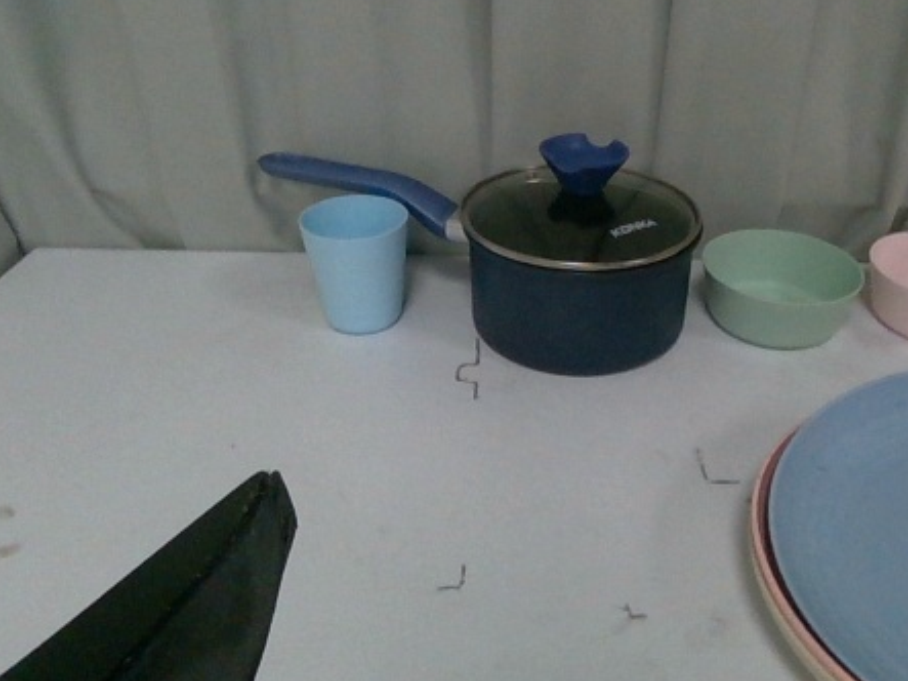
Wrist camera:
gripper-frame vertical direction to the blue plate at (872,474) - Down
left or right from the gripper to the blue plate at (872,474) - Right
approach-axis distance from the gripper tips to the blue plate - 27.1 cm
